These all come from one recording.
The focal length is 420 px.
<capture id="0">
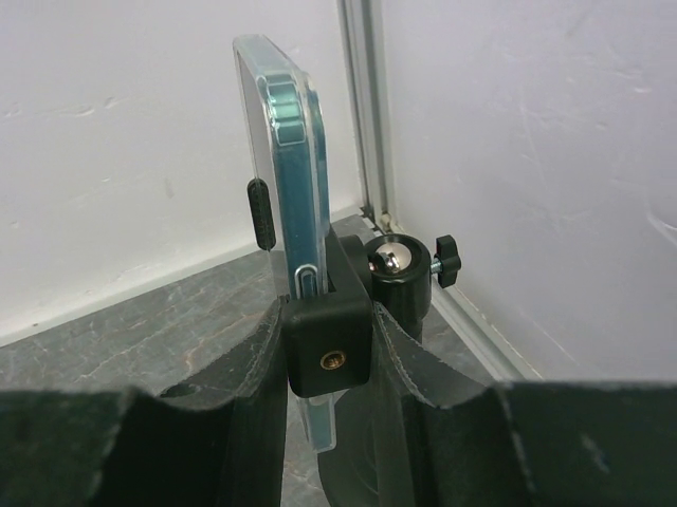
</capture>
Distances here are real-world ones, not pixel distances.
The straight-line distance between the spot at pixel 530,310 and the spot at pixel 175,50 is 36.1 centimetres.
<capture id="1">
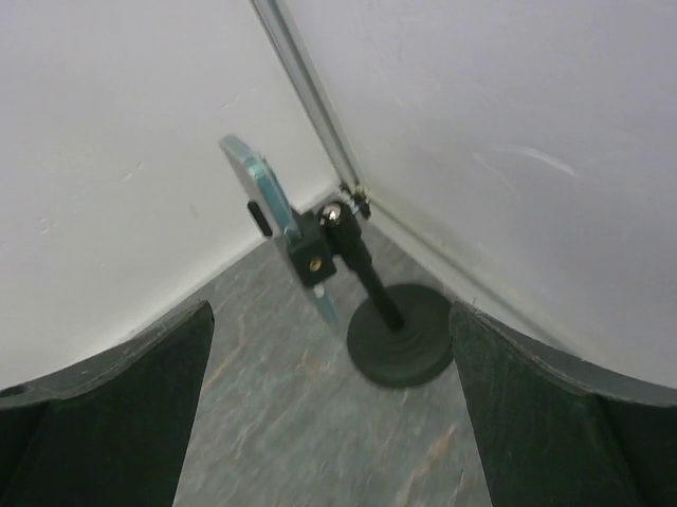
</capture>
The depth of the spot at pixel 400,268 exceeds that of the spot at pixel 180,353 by 34.9 centimetres.
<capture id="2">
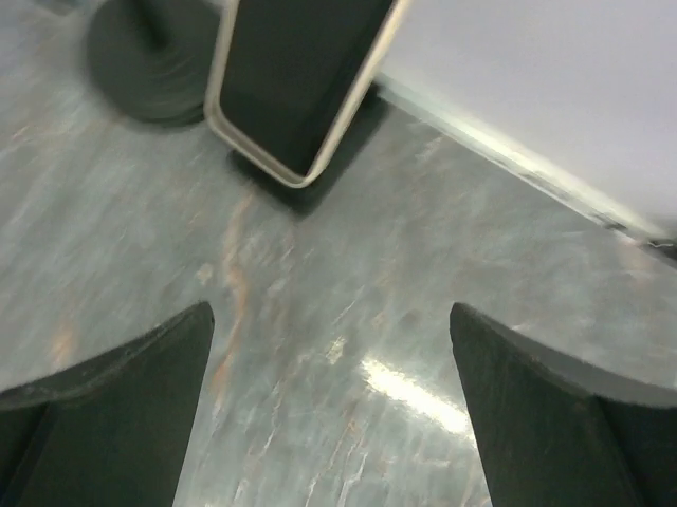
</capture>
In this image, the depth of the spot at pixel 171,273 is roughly 27.1 centimetres.
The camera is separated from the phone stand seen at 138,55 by 28.4 centimetres.
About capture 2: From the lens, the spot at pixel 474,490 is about 26.1 centimetres away.
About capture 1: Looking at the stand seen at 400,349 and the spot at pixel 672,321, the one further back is the stand seen at 400,349.
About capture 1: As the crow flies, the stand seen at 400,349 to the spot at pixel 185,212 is 35.1 centimetres.
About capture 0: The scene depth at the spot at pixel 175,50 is 34.7 centimetres.
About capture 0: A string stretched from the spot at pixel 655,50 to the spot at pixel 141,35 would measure 34.6 centimetres.
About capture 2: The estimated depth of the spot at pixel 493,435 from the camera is 11.0 centimetres.
